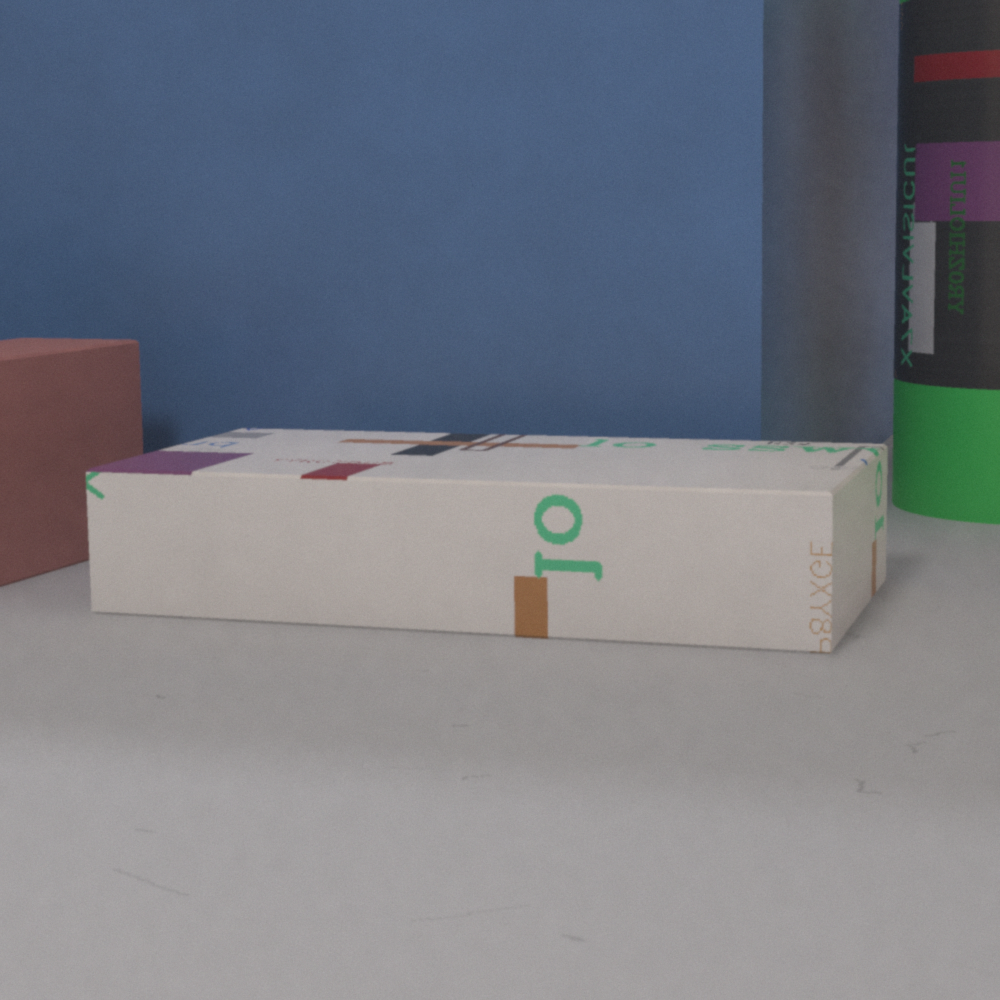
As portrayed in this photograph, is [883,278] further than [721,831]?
Yes

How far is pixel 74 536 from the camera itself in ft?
1.870

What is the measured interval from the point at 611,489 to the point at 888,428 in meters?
0.398

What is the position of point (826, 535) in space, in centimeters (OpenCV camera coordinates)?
(7.0, 0.8, 44.6)

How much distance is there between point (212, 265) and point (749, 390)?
0.544 feet

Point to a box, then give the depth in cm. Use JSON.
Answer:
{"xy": [498, 535], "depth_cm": 46.9}

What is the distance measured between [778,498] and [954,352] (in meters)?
0.194

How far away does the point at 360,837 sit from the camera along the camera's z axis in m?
0.327

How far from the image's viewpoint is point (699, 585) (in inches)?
17.96

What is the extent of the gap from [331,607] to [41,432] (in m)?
0.116

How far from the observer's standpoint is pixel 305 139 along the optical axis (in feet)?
1.990

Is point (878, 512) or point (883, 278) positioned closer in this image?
point (878, 512)

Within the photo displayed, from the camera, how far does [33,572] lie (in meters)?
0.553

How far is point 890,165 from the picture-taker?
0.814 metres

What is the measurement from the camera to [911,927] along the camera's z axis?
284mm

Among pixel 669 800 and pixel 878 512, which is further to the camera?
pixel 878 512

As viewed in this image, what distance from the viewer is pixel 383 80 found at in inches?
23.48

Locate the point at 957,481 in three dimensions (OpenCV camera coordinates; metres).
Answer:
(0.137, -0.006, 0.626)
